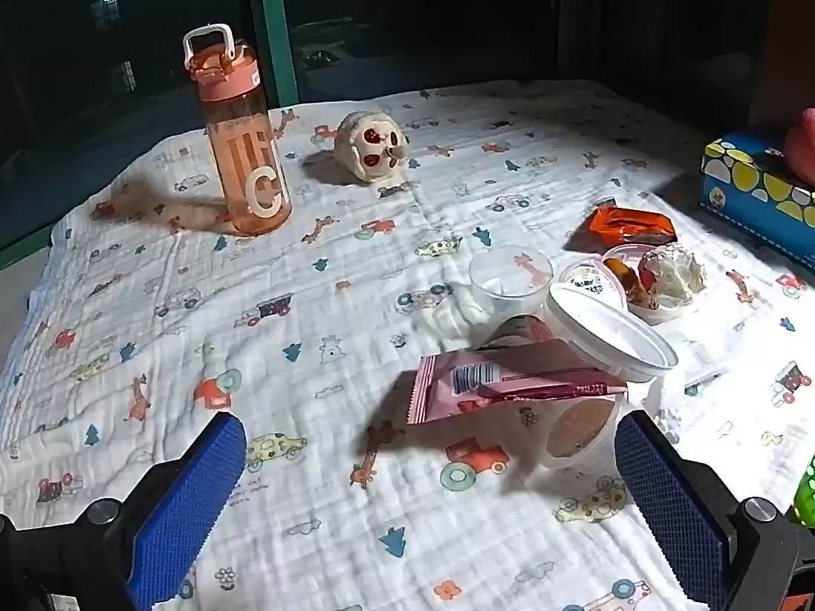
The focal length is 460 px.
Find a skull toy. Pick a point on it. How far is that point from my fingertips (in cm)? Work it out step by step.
Where the fingertips would meet: at (425, 406), depth ≈ 13.1 cm
Skull toy: at (368, 145), depth ≈ 52.7 cm
Ahead = object depth - fingertip depth = 52.7 - 13.1 = 39.6 cm
Right of the fingertips ≈ -7.0 cm
Down from the fingertips ≈ -20.5 cm
Distance = √(ahead² + right² + down²) = √(39.6² + (-7.0)² + (-20.5)²) = 45.1 cm
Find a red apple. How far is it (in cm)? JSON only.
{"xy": [809, 149], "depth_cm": 33.3}
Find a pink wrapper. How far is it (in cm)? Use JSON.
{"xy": [455, 384], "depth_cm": 27.2}
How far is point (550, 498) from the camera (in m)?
0.251
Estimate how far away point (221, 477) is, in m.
0.096
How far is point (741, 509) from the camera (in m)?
0.063
